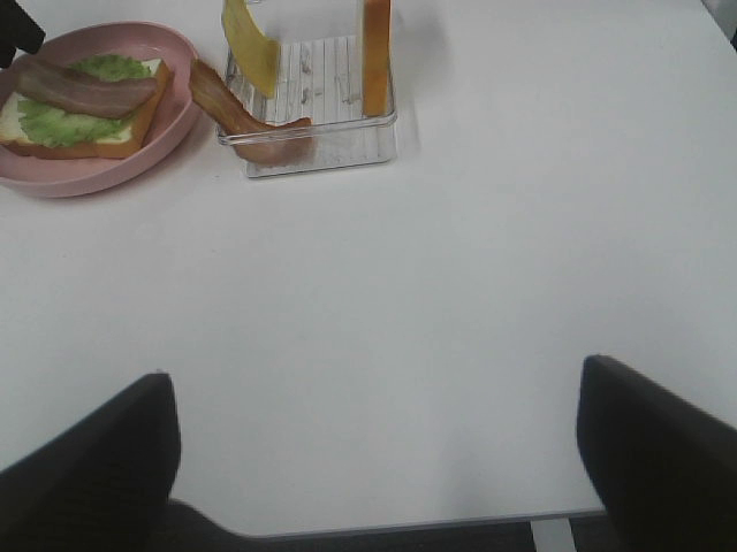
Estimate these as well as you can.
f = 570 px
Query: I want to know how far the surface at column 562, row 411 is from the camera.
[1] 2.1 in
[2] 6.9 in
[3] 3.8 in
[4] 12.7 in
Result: 4
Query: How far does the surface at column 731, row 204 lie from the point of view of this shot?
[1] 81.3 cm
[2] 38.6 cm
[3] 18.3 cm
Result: 2
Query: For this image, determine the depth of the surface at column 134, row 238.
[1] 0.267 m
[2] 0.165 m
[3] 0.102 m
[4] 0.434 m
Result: 4
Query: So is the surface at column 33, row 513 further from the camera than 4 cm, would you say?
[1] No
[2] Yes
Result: 2
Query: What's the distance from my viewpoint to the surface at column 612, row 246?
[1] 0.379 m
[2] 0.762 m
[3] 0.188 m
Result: 1
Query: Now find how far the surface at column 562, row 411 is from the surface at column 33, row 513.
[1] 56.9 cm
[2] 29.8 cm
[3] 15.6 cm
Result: 2
